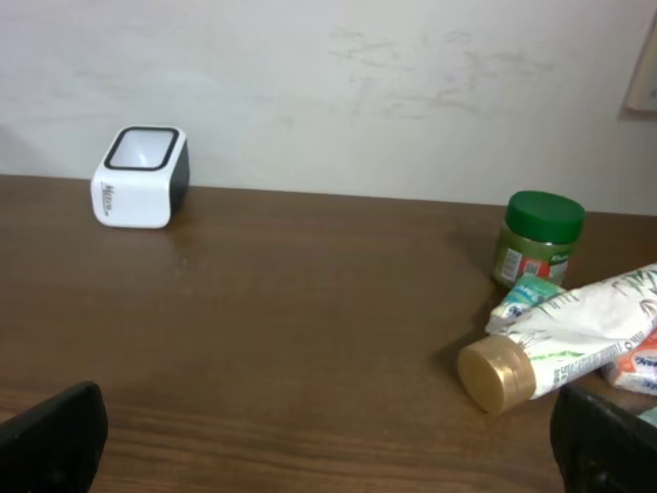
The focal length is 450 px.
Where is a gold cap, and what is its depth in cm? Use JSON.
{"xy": [496, 370], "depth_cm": 28.4}
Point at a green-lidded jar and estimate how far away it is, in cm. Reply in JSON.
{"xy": [544, 218], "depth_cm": 39.1}
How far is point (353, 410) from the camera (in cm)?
30.5
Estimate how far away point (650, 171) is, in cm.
58.0
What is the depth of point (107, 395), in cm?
30.8
